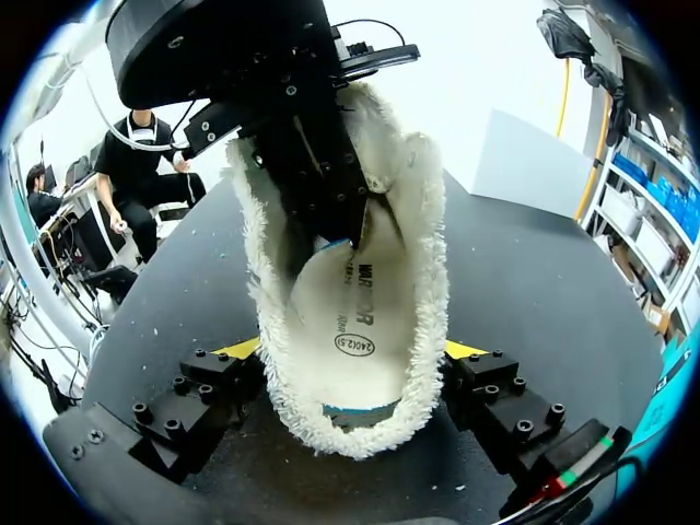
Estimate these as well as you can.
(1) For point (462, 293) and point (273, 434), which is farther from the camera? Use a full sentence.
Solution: In terms of distance to the camera, between point (462, 293) and point (273, 434) the larger belongs to point (462, 293).
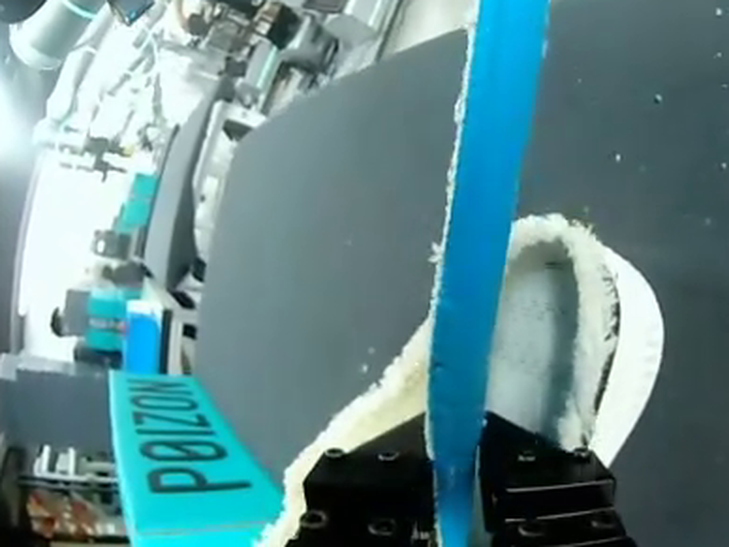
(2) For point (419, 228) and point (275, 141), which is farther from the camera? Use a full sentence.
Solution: In terms of distance to the camera, between point (419, 228) and point (275, 141) the larger belongs to point (275, 141).
